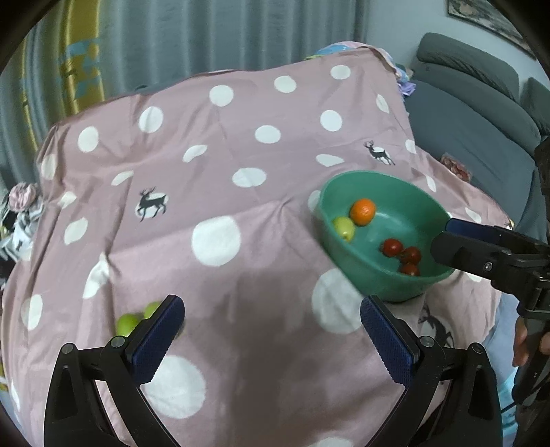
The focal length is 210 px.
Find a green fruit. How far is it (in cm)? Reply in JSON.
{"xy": [344, 225], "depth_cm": 28.2}
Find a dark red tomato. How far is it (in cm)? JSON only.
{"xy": [411, 255], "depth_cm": 25.1}
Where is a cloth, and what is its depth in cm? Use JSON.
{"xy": [224, 162], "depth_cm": 44.6}
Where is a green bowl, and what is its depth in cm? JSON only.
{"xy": [409, 216], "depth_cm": 30.6}
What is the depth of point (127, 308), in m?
0.21
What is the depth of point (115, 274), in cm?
22.6
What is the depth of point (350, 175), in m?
0.30
